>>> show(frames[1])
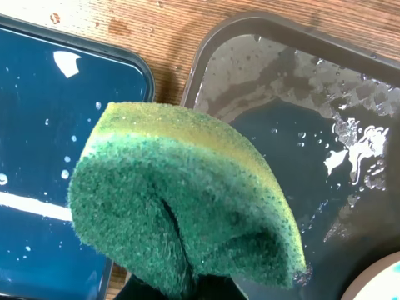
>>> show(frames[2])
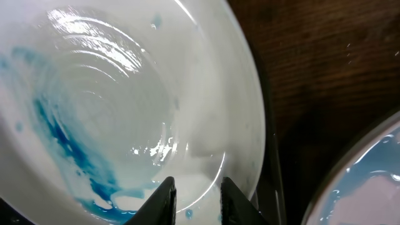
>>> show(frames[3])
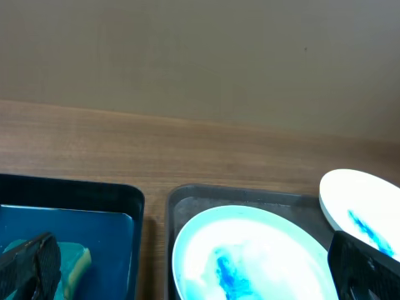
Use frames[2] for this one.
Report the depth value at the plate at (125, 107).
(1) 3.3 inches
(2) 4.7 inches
2
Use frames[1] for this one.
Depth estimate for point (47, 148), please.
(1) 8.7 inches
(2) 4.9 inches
1
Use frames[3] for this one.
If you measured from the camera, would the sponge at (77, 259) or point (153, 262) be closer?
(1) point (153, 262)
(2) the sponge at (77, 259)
2
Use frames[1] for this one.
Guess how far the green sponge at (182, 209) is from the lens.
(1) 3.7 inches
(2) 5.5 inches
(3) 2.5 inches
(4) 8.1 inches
3
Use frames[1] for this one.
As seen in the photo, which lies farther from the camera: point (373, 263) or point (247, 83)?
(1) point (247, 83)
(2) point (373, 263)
2
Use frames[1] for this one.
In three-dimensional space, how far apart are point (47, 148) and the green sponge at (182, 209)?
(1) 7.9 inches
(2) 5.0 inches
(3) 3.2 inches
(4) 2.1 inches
1
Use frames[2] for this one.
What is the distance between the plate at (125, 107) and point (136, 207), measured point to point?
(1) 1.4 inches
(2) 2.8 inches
2
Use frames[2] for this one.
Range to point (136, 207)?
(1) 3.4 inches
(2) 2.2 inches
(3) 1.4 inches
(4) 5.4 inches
4
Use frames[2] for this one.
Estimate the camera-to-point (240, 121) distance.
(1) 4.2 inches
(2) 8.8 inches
1
